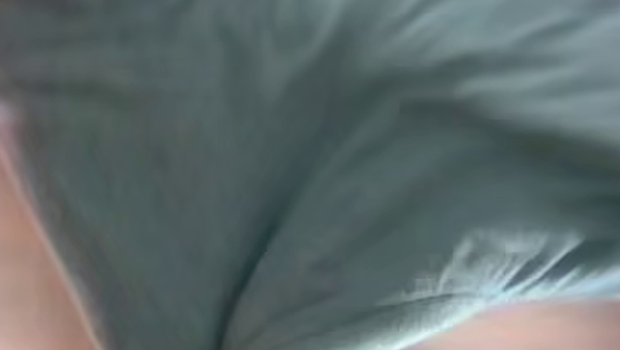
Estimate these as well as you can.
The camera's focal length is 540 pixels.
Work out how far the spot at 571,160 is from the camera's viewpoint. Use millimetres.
266 millimetres
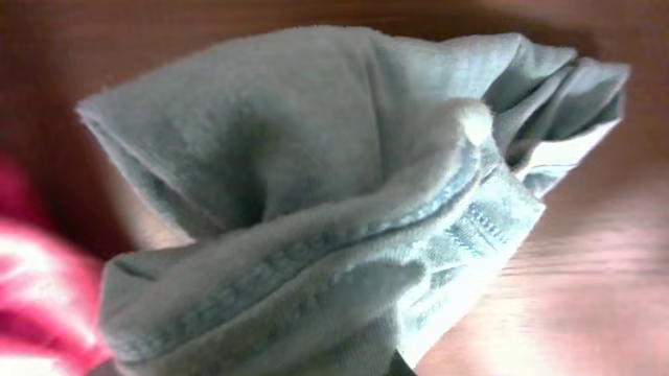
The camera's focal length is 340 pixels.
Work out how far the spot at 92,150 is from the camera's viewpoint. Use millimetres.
165 millimetres
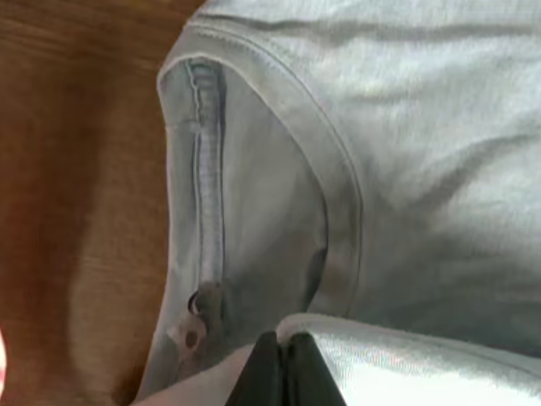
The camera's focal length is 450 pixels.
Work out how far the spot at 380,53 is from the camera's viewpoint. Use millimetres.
179 millimetres
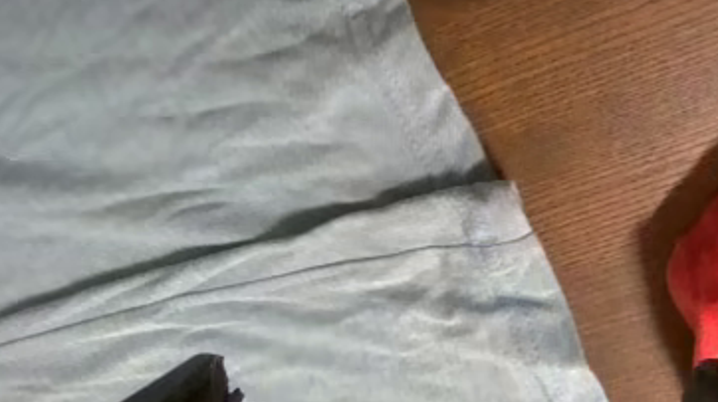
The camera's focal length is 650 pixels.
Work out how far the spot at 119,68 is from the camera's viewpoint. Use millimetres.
228 millimetres
